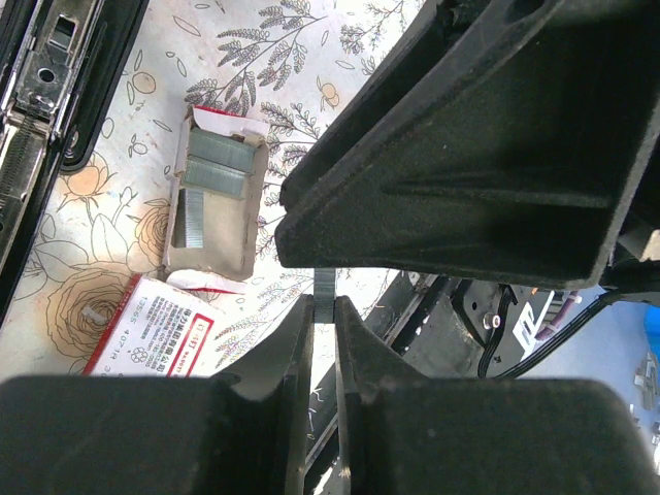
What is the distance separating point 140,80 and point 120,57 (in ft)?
0.041

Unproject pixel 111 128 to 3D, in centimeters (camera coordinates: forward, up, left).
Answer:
(16.2, 5.1, 9.0)

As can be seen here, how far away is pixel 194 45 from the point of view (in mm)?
182

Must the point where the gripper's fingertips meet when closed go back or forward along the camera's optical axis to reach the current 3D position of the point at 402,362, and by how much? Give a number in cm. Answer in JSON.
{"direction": "back", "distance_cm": 6.3}

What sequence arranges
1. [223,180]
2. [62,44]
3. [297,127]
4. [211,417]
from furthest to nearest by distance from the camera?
[297,127], [223,180], [62,44], [211,417]

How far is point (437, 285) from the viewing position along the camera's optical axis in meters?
0.290

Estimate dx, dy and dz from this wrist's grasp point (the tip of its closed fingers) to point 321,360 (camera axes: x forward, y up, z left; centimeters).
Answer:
(7.5, -4.1, 0.2)

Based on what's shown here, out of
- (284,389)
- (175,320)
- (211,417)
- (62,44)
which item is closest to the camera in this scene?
(211,417)

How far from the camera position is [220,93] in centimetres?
18.9

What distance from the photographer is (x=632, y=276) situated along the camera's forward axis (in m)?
0.245

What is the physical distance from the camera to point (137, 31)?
0.538ft

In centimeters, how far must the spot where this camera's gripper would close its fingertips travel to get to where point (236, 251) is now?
6.3

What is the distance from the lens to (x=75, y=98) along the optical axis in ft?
0.429

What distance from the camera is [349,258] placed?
0.107m

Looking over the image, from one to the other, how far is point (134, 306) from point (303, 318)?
0.077 meters

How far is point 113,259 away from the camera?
0.163 meters

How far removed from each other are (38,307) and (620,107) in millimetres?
186

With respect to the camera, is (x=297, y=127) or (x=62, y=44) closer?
(x=62, y=44)

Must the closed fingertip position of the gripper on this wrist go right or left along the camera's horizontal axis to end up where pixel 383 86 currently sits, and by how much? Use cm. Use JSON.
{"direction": "right", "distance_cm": 1.8}

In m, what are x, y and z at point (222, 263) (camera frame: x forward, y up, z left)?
(0.185, -0.005, 0.051)

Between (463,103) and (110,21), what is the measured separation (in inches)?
5.52

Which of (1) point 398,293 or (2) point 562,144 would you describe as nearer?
(2) point 562,144

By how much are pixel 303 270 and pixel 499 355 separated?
0.191 m

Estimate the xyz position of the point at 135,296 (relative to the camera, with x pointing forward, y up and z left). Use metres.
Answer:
(0.155, -0.017, 0.077)

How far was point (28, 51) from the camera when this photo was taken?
12.4 centimetres

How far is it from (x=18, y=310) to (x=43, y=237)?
0.028 metres

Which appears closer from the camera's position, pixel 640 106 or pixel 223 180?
pixel 640 106
